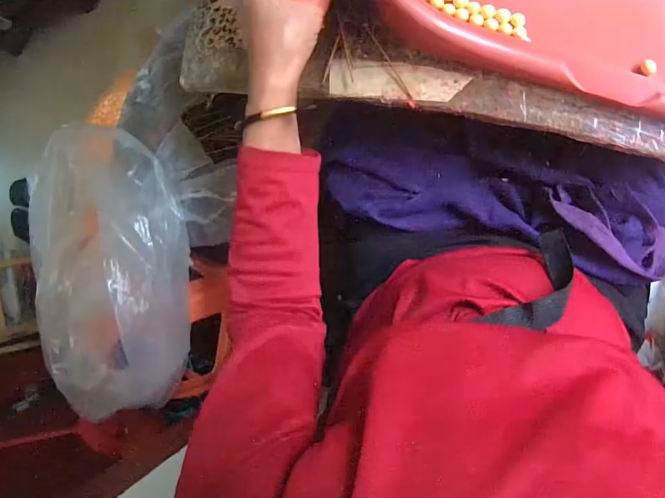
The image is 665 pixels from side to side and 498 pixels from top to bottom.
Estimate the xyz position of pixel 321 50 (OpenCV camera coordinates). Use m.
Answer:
(-0.018, -0.191, 0.376)

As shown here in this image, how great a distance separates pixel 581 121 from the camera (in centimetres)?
30.3

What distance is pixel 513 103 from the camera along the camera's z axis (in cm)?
32.1

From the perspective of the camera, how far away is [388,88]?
0.360m

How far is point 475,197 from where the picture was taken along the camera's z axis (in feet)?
1.382

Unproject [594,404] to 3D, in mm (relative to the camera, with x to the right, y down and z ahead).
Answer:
(156, 99, 208)

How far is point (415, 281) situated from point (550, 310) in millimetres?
120

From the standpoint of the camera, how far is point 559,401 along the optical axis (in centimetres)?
20.9

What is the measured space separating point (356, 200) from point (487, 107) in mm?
184

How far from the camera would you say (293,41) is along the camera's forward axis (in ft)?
0.911

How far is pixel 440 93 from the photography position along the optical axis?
0.344 metres

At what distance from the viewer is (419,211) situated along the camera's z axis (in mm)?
439

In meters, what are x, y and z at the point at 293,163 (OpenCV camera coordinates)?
(-0.031, -0.065, 0.320)

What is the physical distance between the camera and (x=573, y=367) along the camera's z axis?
22.8 centimetres
